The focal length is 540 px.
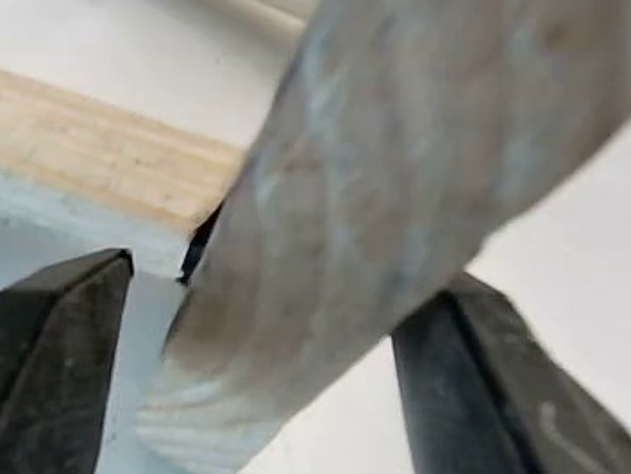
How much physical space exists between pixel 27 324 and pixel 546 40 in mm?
66

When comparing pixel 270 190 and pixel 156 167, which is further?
pixel 156 167

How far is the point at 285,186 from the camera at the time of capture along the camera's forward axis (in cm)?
6.7

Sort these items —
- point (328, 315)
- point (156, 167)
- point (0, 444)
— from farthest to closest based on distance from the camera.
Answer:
point (156, 167)
point (328, 315)
point (0, 444)

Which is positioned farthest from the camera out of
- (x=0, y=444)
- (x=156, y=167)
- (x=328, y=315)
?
(x=156, y=167)

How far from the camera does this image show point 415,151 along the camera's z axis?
0.205ft

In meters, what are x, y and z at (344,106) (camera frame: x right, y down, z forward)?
(0.003, -0.015, 0.061)

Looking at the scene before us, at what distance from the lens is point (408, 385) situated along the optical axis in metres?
0.079

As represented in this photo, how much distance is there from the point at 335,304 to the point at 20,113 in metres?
0.080

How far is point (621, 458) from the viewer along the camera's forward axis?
2.46 inches

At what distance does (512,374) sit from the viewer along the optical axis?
0.214 ft

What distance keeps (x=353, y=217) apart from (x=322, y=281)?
0.43 inches

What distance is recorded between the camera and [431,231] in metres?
0.067

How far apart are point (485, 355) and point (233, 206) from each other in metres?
0.035

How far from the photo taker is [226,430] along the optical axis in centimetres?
10.2

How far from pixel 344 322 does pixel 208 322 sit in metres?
0.023

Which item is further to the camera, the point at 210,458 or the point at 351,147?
the point at 210,458

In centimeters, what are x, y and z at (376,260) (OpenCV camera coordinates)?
(0.7, 0.3, 7.0)

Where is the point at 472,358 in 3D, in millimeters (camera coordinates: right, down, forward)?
(18, 14, 67)

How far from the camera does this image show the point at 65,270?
2.99 inches

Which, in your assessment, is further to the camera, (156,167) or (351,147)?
(156,167)

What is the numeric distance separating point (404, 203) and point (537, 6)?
0.94 inches

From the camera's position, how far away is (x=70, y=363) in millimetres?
69
